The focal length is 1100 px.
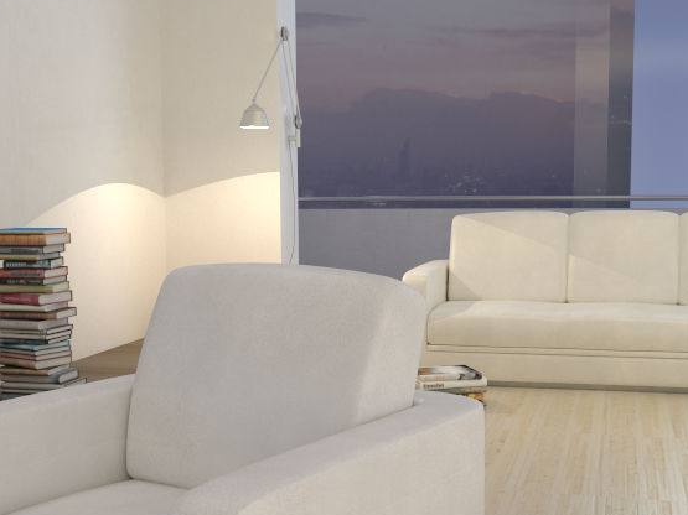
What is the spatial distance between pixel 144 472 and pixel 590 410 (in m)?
2.95

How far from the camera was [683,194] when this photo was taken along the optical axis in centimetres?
823

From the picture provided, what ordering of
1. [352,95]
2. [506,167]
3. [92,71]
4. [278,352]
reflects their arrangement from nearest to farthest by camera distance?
[278,352]
[92,71]
[352,95]
[506,167]

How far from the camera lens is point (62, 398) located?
7.71ft

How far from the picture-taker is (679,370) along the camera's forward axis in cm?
525

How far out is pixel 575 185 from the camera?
8.42 m

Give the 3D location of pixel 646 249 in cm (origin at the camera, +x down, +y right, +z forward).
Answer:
(-4, 160, 583)

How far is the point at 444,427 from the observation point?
2.10 meters

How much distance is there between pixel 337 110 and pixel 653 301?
8061mm

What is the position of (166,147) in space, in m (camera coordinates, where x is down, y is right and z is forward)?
(-0.64, -1.03, 6.43)

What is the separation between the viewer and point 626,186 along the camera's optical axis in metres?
8.33

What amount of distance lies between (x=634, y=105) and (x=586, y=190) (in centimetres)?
70

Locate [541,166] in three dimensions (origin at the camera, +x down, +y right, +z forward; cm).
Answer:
(-121, 262, 1475)

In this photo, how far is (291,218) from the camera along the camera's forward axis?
6.50 m

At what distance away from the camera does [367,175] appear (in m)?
13.6

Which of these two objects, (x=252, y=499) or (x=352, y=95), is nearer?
(x=252, y=499)

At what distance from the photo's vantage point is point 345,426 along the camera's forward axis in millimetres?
2121

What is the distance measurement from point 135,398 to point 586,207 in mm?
6440

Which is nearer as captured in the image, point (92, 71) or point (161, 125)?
point (92, 71)

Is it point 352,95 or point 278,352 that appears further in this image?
point 352,95

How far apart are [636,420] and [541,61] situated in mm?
10553

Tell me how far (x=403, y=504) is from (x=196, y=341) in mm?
650

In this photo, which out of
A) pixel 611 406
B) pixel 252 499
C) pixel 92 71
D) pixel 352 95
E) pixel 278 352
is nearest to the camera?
pixel 252 499
